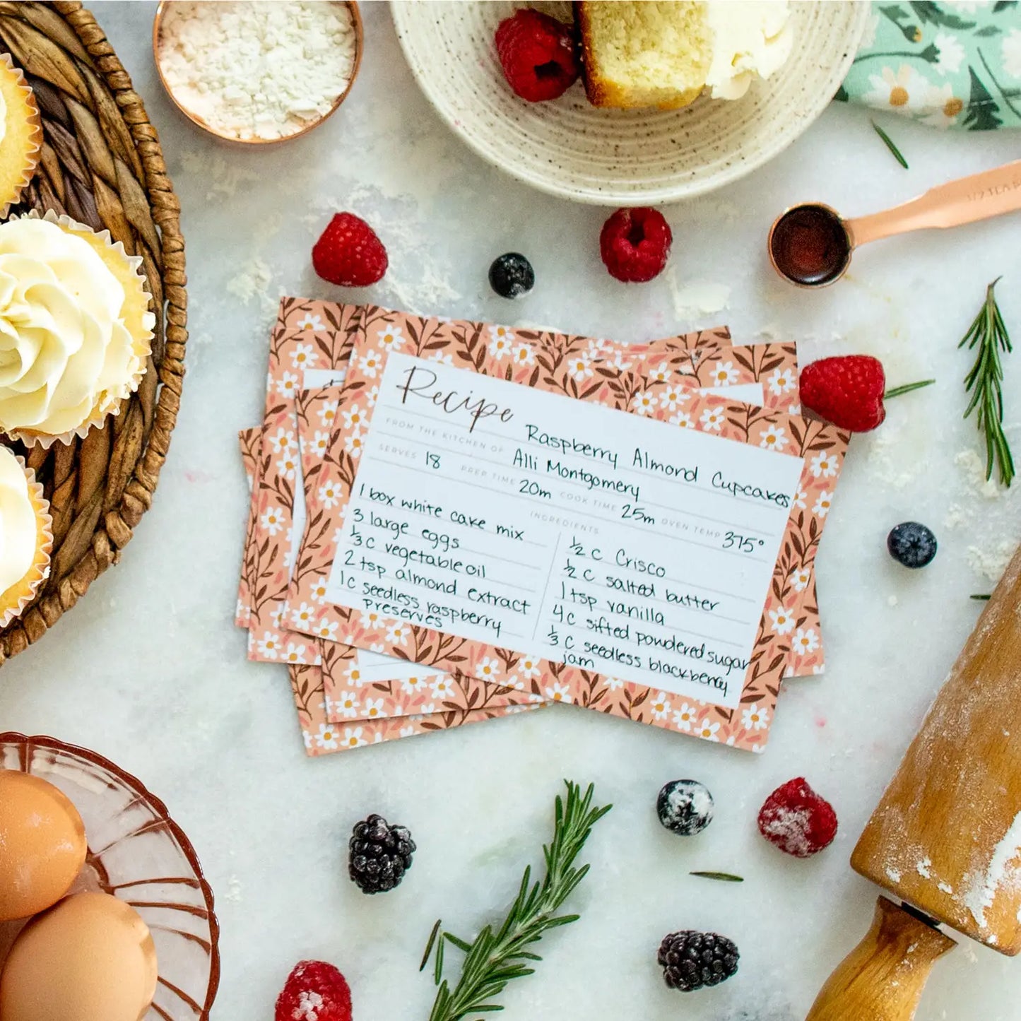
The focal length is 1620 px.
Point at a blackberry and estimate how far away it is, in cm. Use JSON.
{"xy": [697, 960], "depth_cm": 49.6}
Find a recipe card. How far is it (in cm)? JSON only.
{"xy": [569, 535], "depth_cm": 50.9}
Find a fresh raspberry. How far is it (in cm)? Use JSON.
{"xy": [536, 55], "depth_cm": 48.1}
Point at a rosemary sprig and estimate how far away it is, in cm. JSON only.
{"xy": [990, 383], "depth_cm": 51.3}
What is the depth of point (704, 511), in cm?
50.9
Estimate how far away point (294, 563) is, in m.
0.505
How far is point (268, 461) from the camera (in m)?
0.505
